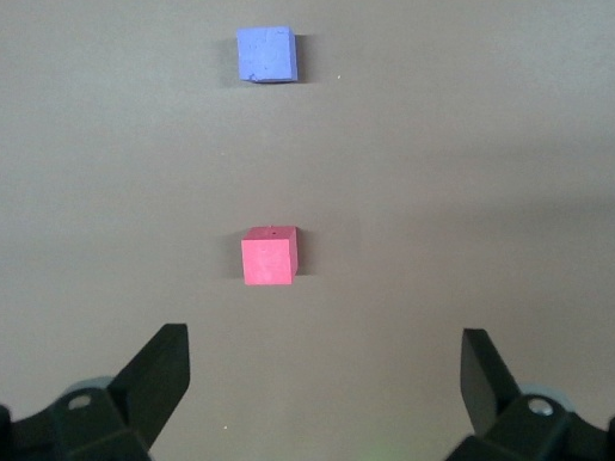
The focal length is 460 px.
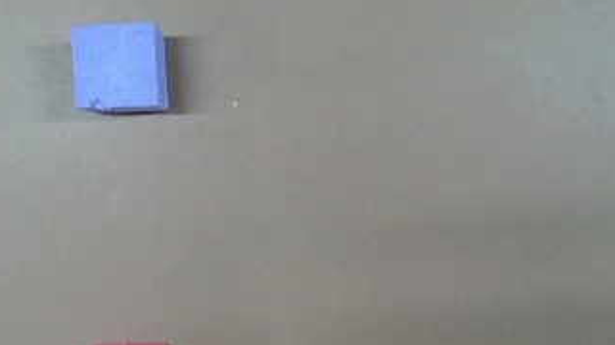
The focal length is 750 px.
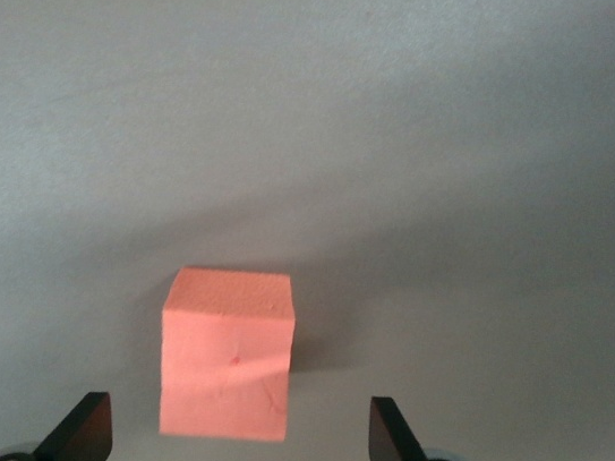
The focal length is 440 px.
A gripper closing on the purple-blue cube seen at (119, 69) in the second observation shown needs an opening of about 6.5 cm.
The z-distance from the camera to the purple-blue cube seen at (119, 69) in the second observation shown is 53.3 cm.
